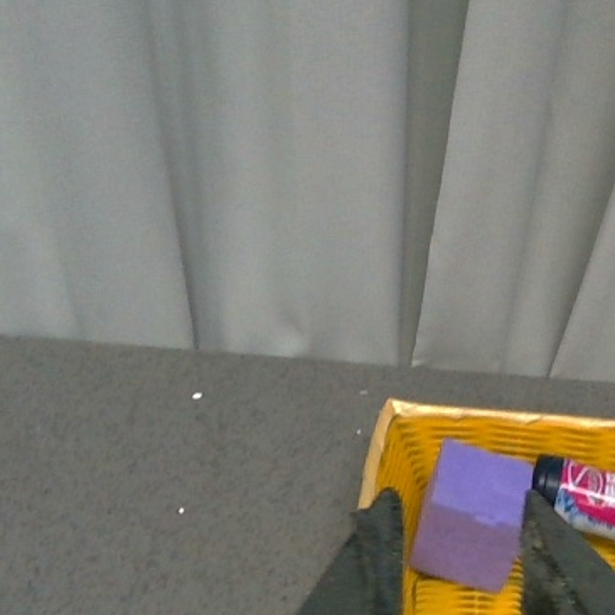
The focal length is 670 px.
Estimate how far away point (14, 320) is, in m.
0.61
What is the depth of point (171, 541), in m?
0.44
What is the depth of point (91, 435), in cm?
51.6
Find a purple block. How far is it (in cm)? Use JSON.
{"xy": [475, 497], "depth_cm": 38.4}
